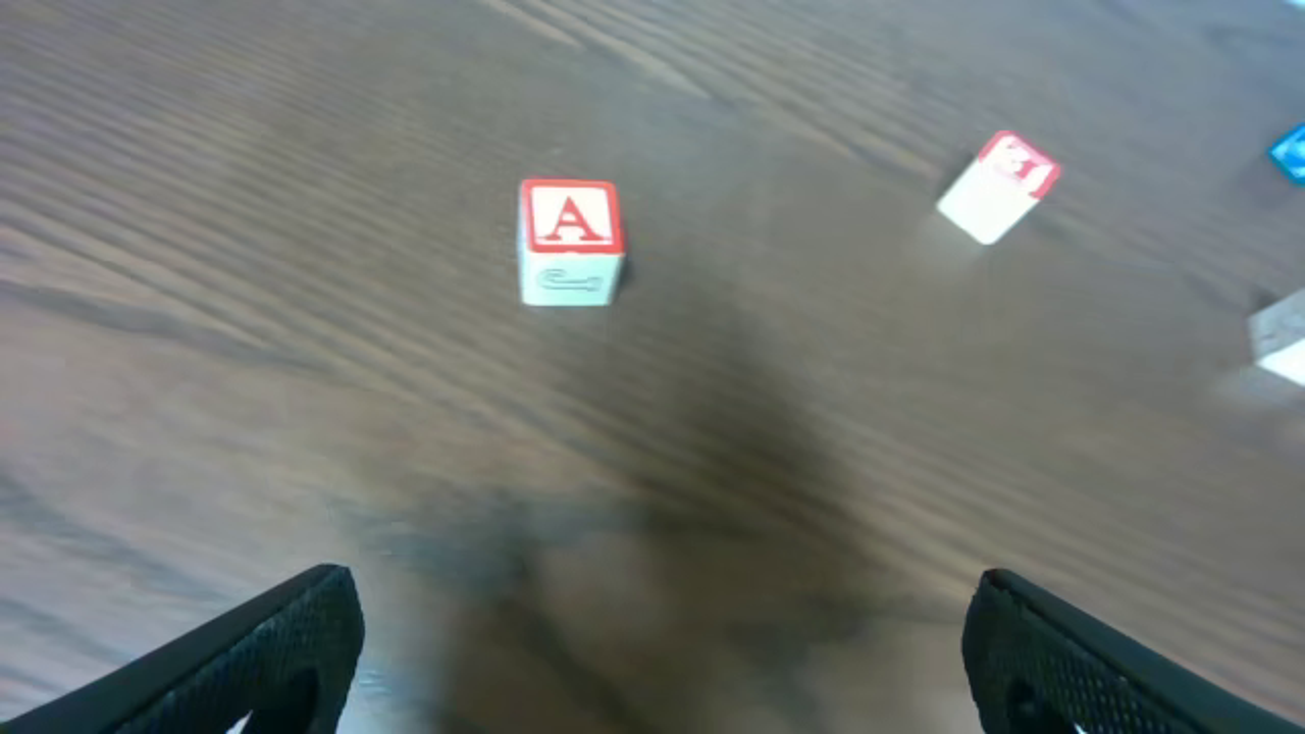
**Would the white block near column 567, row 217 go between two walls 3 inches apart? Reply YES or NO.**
YES

